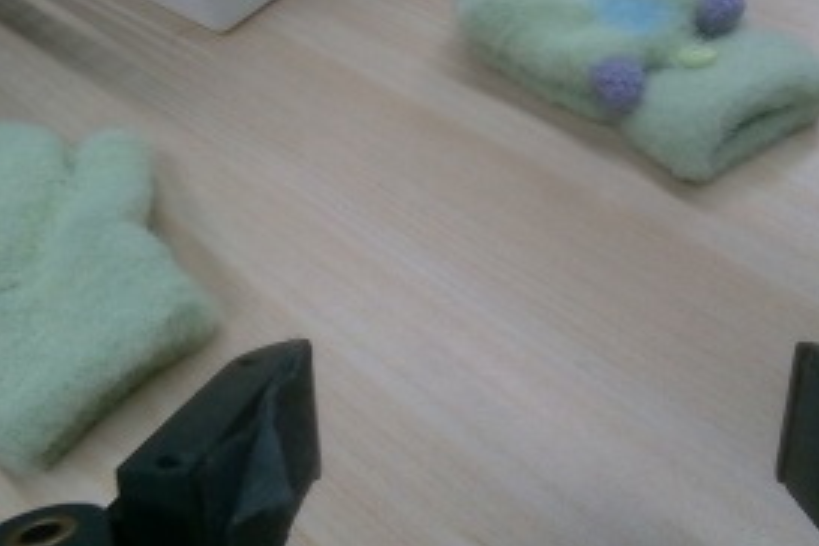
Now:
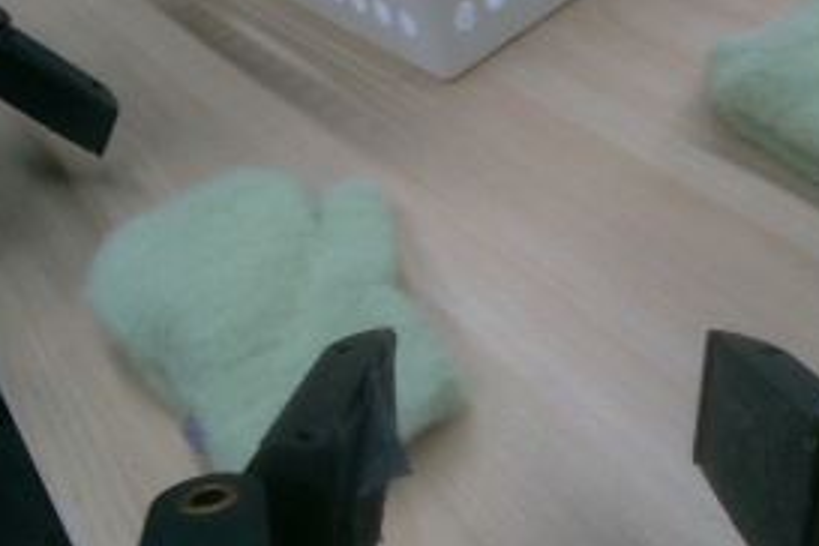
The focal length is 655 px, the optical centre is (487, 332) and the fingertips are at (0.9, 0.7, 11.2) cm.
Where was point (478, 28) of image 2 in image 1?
out of view
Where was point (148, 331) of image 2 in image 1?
out of view
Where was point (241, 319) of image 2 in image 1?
out of view
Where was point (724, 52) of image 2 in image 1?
out of view
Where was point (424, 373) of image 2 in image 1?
[160, 297]
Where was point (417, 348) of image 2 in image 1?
[155, 276]
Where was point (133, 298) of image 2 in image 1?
out of view
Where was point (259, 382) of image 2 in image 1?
out of view
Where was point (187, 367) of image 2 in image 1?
out of view
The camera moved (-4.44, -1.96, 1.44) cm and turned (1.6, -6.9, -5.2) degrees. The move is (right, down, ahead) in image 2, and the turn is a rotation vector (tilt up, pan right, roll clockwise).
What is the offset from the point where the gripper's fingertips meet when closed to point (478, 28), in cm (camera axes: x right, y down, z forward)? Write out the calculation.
In image 1: out of view, so can't triangulate
Depth ≈ 23.3 cm
Right of the camera = (x - centre x) · depth / focal length = (478 - 487) · 23.3 / 655 = -0.3 cm
Down from the camera = (y - centre y) · depth / focal length = (28 - 332) · 23.3 / 655 = -10.8 cm
Offset = (right, down, depth) - fingertips = (-0.3, -10.8, 23.3) - (0.9, 0.7, 11.2) = (-1.2, -11.5, 12.1) cm
Between the fingers? no
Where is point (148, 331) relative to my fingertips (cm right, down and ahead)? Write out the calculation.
In image 1: out of view, so can't triangulate
Depth ≈ 16.5 cm
Right of the camera = (x - centre x) · depth / focal length = (148 - 487) · 16.5 / 655 = -8.5 cm
Down from the camera = (y - centre y) · depth / focal length = (331 - 332) · 16.5 / 655 = 0.0 cm
Offset = (right, down, depth) - fingertips = (-8.5, 0.0, 16.5) - (0.9, 0.7, 11.2) = (-9.4, -0.7, 5.3) cm
Between the fingers? no
